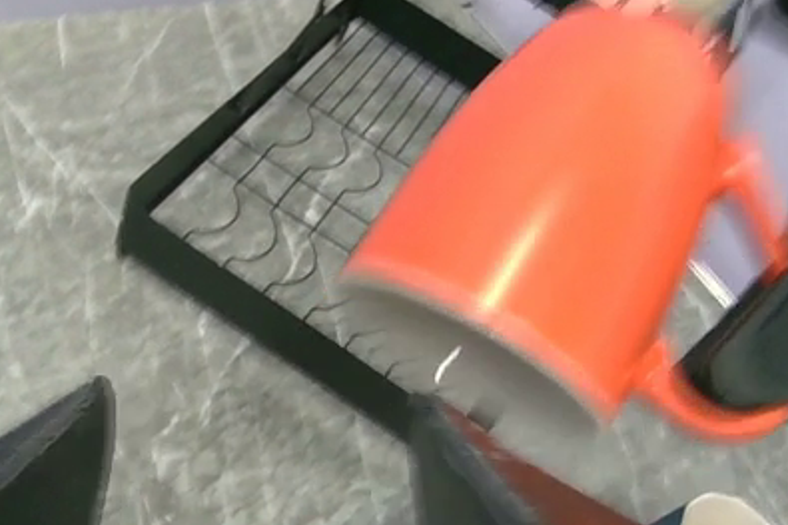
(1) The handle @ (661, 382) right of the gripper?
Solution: Yes.
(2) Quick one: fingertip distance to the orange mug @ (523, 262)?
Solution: Close to 0.072m.
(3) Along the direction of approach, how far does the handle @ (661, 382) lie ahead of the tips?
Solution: Approximately 0.028m.
